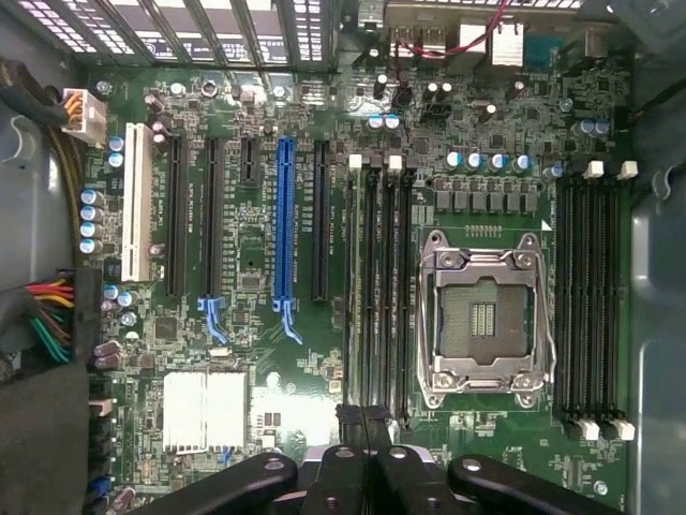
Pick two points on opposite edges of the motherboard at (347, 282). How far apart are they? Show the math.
Physical span ≈ 30.6 cm
Edge pixels: (105, 282), (627, 284)
Apparent span = sqrt((627 - 105)^2 + (284 - 282)^2) = 522 px
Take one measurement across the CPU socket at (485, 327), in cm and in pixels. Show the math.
Physical span ≈ 8.3 cm
Edge pixels: (485, 249), (486, 392)
Apparent span = sqrt((486 - 485)^2 + (392 - 249)^2) = 143 px
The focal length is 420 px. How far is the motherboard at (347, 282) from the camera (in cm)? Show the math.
Distance from the camera = focal length * physical span / apparent span = 420 * 30.6 / 522 = 24.6 cm
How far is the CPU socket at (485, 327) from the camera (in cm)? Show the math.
Distance from the camera = focal length * physical span / apparent span = 420 * 8.3 / 143 = 24.4 cm
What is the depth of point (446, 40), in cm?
23.5
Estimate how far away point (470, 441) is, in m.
0.25
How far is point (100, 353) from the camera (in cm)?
22.8
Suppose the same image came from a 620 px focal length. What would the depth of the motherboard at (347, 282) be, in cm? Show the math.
Distance from the camera = focal length * physical span / apparent span = 620 * 30.6 / 522 = 36.3 cm
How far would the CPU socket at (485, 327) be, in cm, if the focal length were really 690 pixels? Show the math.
Distance from the camera = focal length * physical span / apparent span = 690 * 8.3 / 143 = 40.0 cm
